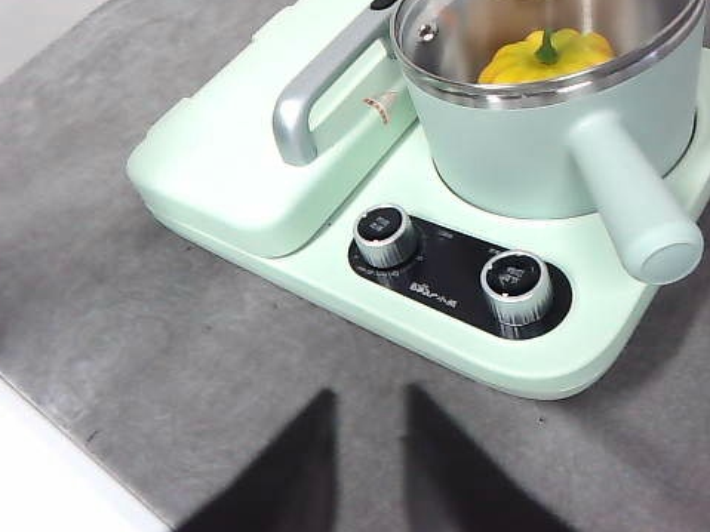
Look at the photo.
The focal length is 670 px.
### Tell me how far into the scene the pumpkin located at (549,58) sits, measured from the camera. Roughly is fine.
The camera is 14 inches from the pumpkin located at (549,58).

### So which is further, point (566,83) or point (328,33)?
Point (328,33) is the more distant one.

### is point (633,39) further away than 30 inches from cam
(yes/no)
no

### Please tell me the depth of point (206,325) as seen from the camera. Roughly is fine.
Approximately 19 inches.

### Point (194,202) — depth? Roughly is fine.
Maybe 17 inches.

